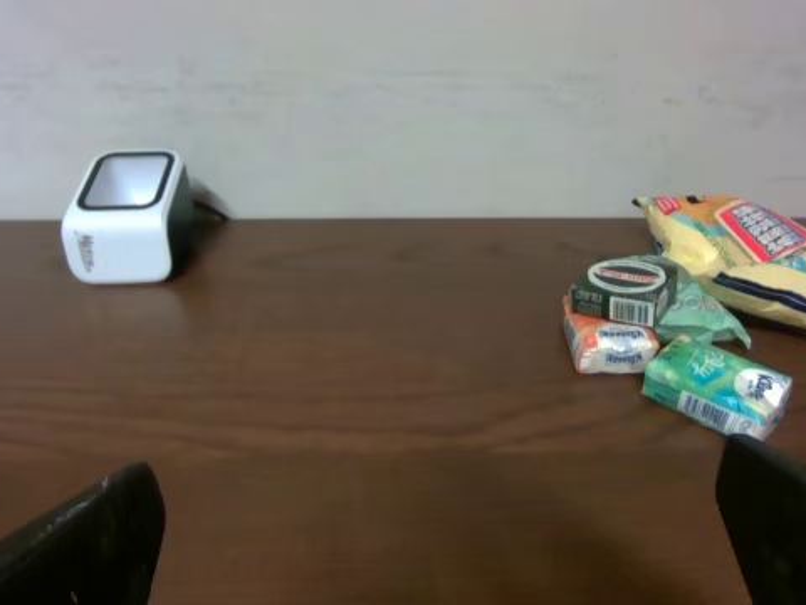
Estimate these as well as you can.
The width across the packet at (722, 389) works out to 5.0 cm.
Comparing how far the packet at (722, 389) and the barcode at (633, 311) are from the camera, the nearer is the packet.
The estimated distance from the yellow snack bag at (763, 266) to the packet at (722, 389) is 12.3 cm.
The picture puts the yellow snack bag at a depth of 39.4 cm.
